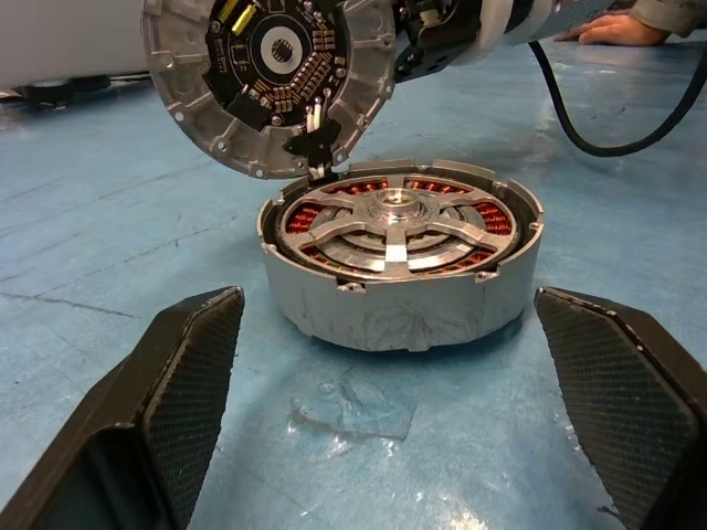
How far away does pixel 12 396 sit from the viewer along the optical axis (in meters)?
0.13

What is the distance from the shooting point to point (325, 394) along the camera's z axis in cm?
12.4

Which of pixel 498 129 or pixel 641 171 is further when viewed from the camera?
pixel 498 129

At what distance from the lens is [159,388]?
6.5 cm

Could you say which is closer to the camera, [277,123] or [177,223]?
[277,123]

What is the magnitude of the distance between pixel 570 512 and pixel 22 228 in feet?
0.89

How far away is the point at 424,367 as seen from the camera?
0.427 ft

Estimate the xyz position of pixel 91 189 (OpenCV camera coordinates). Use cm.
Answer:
(-16.3, -4.9, 26.8)

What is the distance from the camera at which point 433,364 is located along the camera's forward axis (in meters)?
0.13

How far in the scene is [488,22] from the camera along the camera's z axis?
0.595 feet

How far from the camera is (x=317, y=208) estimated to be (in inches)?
6.31

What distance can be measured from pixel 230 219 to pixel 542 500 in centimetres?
17.9

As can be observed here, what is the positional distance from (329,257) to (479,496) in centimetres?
7.5

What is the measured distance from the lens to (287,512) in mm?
97

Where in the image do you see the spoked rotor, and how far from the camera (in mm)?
(396,224), 144 mm

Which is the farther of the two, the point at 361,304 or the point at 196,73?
the point at 196,73

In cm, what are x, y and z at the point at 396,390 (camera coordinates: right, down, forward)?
(1.2, 3.5, 12.4)

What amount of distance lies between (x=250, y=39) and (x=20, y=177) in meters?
0.24
